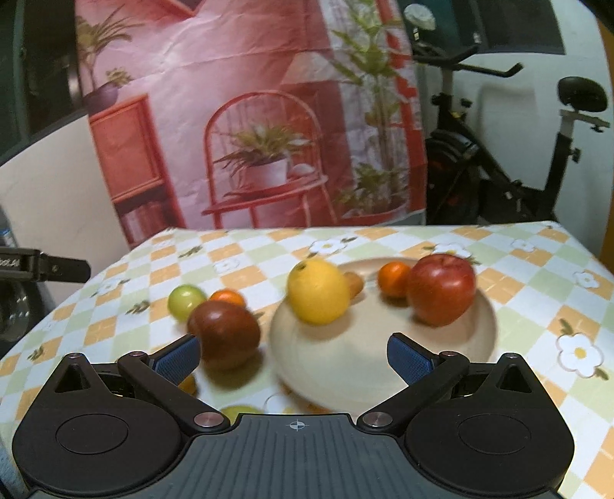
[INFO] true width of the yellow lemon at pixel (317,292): 2.2 inches
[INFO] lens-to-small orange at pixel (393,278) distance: 10.1 inches
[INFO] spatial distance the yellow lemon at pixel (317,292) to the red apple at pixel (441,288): 3.9 inches
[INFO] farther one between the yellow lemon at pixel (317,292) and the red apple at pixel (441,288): The yellow lemon
